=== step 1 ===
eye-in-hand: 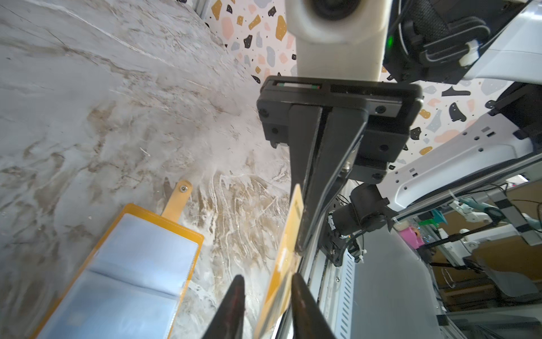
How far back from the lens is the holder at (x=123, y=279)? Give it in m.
approximately 0.196 m
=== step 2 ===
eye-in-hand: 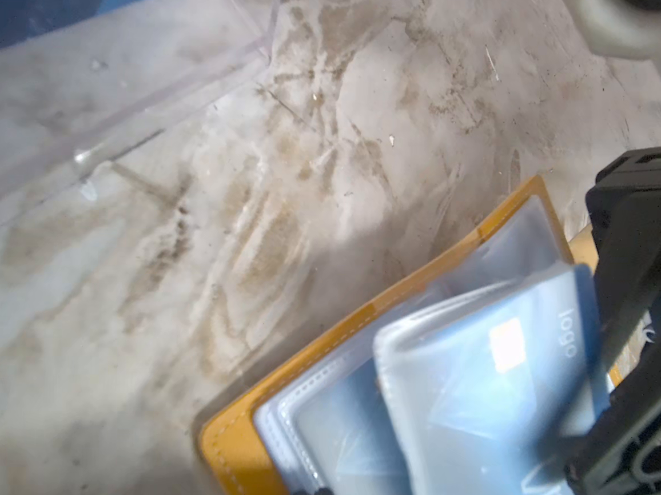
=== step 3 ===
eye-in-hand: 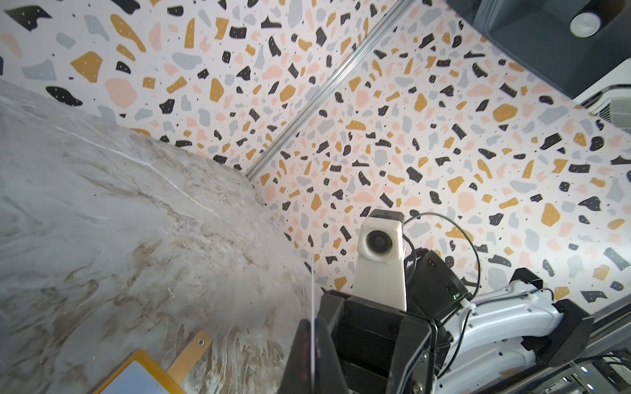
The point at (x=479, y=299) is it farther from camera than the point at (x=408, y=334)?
yes
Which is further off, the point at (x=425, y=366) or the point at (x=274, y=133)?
the point at (x=274, y=133)
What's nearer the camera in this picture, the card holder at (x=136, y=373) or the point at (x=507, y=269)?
the card holder at (x=136, y=373)
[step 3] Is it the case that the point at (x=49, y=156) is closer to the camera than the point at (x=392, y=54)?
yes
